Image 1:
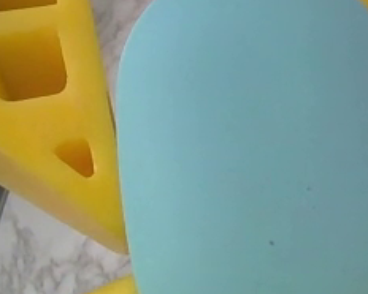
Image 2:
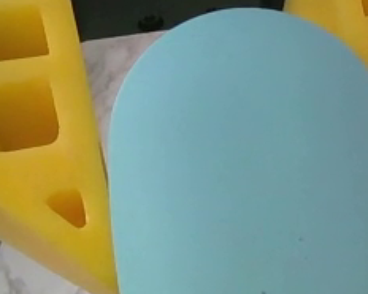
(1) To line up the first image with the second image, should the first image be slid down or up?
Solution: down
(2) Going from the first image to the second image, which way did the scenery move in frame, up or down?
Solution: down
